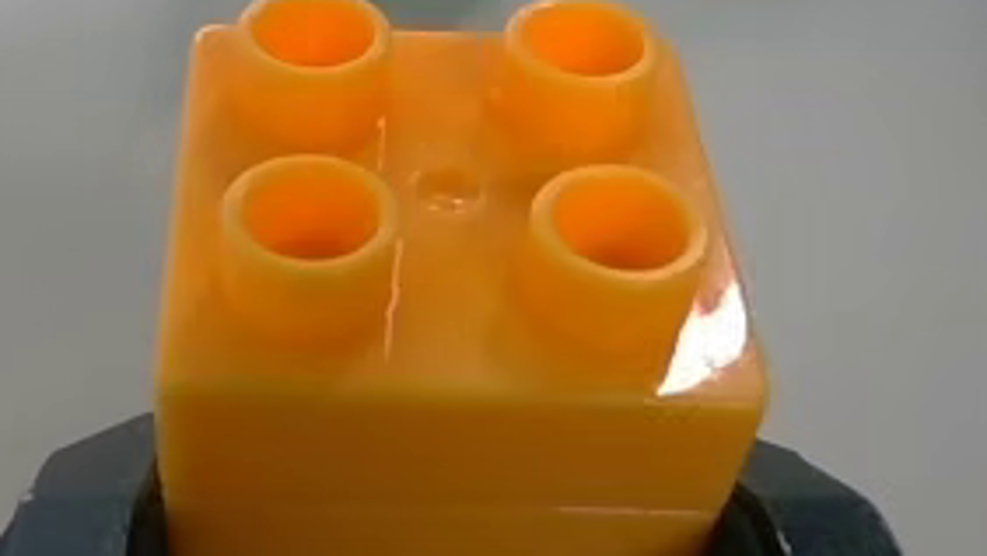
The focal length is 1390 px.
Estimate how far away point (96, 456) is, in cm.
8.7
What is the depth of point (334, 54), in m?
0.092
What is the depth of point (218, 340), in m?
0.075
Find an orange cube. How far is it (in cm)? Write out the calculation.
Position in the image: (460, 403)
Endpoints: (158, 358), (760, 372)
Apparent span = √((760 - 158)² + (372 - 358)²) = 602 px
True span ≈ 3.3 cm
Depth = focal length × true span / apparent span = 1390 × 3.3 / 602 = 7.6 cm
